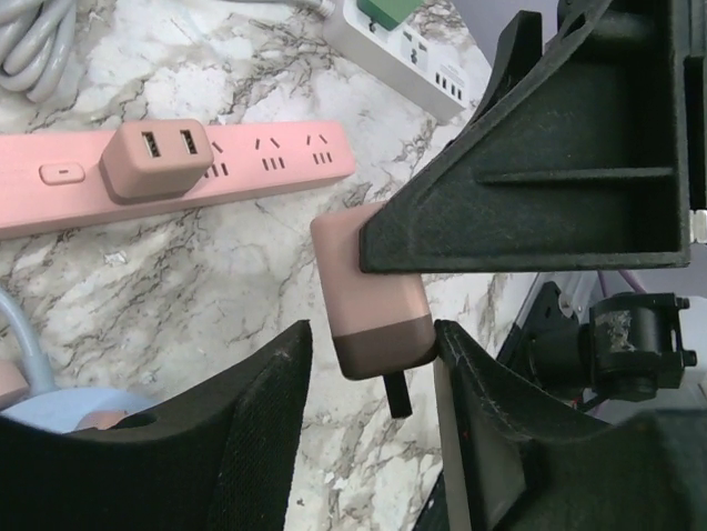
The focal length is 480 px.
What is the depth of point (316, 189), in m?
0.37
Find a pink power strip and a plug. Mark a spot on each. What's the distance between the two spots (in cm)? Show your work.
Pink power strip: at (32, 192), depth ~ 22.4 cm
Plug: at (157, 158), depth ~ 22.0 cm
Offset across the image ~ 6.3 cm
Depth offset = 22.4 - 22.0 = 0.4 cm
Total distance = sqrt(offset across the image**2 + depth offset**2) = sqrt(6.3**2 + 0.4**2) = 6.3 cm
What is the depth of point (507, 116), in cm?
12.4
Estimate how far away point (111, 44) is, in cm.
29.2
